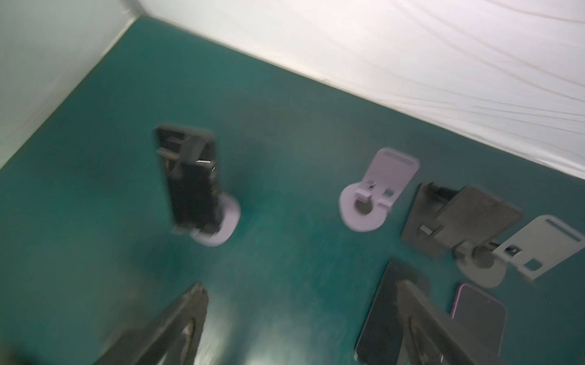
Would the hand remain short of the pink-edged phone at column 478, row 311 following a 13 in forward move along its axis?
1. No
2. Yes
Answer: 1
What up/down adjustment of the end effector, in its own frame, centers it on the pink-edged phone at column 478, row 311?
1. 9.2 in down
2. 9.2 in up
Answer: 1
